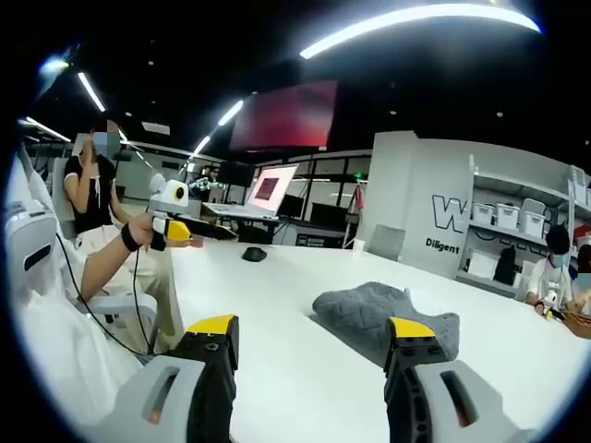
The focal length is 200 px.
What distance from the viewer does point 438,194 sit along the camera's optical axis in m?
2.31

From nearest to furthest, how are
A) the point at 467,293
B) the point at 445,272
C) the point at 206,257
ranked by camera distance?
the point at 206,257, the point at 467,293, the point at 445,272

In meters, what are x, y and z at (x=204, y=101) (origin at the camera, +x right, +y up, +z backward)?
(-2.038, 2.585, -2.908)

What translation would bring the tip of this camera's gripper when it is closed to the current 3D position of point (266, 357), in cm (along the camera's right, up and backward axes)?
(-5.9, -10.0, -7.0)

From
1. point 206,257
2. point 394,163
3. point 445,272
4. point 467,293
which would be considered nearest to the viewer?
point 206,257

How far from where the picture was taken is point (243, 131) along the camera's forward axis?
908mm

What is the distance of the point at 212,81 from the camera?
7.538 ft

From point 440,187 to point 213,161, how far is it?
6.14 m

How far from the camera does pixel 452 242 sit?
2.12 m

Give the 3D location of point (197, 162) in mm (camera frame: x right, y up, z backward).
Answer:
(-3668, 2279, -5584)

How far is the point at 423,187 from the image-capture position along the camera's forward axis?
2480mm

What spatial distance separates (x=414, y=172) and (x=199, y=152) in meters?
6.20

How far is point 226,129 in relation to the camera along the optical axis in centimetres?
411.7

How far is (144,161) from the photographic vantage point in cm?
433.8

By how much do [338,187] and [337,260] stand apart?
12.101 feet

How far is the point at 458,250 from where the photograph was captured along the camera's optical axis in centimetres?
204.7

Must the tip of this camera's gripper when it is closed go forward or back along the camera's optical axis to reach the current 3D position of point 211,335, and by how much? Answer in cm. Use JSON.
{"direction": "back", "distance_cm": 5.3}

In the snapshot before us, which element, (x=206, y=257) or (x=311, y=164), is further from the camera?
(x=311, y=164)

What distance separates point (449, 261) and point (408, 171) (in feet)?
4.64

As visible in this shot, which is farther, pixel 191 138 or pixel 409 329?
pixel 191 138

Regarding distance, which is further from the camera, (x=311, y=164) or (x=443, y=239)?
(x=311, y=164)

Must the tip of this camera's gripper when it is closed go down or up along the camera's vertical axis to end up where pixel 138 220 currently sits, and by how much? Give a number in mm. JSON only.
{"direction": "up", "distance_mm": 75}

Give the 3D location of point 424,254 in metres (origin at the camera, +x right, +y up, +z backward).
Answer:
(1.699, -0.344, -2.425)

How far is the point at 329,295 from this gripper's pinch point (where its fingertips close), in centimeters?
20.9

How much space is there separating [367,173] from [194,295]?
13.079 feet

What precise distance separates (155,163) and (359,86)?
618.7 centimetres

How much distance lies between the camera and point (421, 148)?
98.22 inches
